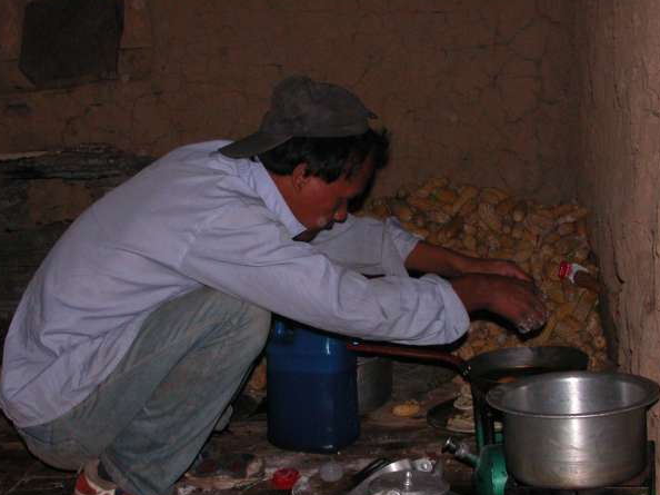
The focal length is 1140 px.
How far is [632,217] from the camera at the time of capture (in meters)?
3.51

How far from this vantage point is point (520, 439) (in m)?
2.68

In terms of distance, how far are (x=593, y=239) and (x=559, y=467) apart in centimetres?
210

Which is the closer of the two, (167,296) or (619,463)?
(619,463)

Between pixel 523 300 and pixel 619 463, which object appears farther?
pixel 523 300

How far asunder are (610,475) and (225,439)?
1.80 meters

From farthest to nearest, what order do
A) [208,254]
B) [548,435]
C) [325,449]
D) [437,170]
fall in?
[437,170] → [325,449] → [208,254] → [548,435]

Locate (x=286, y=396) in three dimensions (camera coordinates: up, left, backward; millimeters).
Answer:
(-511, 151, -3901)

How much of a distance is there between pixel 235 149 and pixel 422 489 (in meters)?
1.10

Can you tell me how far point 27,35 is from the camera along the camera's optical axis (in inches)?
223

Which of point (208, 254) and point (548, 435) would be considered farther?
point (208, 254)

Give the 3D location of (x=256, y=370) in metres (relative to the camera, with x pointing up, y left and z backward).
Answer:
(-0.50, 0.30, -4.61)

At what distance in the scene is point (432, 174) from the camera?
17.9 feet

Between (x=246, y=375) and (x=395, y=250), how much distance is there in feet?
2.26

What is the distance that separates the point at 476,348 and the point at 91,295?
1.87 m

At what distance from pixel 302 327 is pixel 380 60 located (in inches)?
78.6

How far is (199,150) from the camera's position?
3.41m

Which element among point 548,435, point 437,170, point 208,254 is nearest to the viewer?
point 548,435

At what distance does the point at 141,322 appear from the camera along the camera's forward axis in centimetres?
328

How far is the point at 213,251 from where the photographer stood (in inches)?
122

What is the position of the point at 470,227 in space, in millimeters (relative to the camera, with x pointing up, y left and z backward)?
(84, -600, -4906)

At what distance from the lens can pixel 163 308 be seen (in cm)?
329

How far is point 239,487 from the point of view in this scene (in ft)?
11.9
